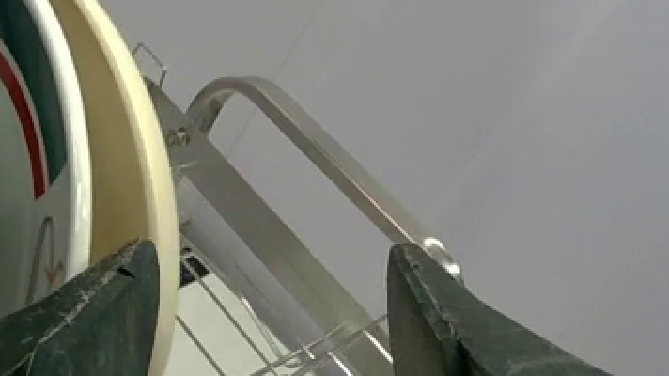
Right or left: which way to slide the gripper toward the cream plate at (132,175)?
That's left.
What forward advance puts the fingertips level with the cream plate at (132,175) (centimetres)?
1.8 centimetres from the fingertips.
